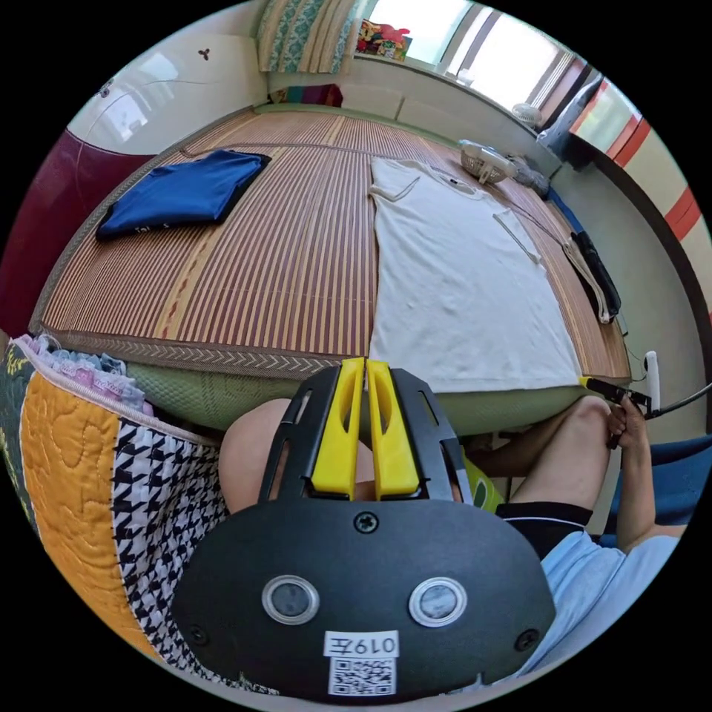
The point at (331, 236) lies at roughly 34.4 centimetres from the camera.
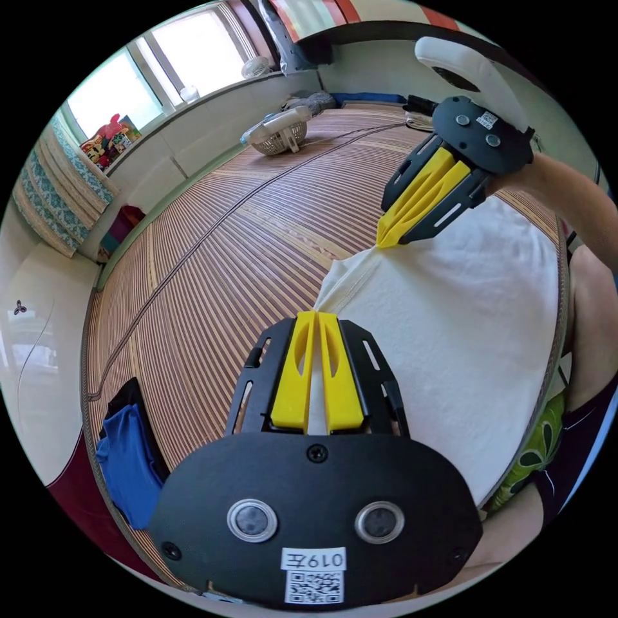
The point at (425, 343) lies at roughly 19.2 centimetres from the camera.
